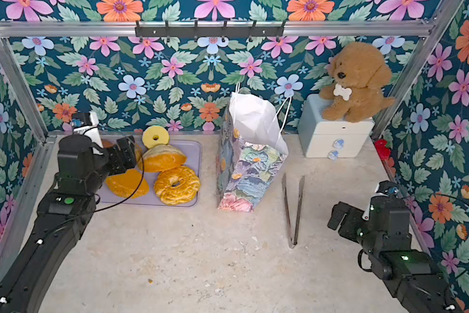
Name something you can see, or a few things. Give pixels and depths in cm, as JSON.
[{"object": "aluminium frame post", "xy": [408, 98], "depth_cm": 109.1}, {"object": "red strawberry toy", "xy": [381, 148], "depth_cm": 119.9}, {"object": "brown plush dog", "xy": [360, 83], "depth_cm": 93.1}]
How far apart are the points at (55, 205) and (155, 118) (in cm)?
68.4
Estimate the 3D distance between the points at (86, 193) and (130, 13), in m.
0.56
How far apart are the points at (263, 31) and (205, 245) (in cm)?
60.1
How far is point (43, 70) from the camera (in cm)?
107.3
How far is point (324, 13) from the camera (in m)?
0.94
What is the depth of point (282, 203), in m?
1.04
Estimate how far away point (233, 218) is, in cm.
101.8
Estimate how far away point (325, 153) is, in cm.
114.0
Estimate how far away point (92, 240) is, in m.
0.97
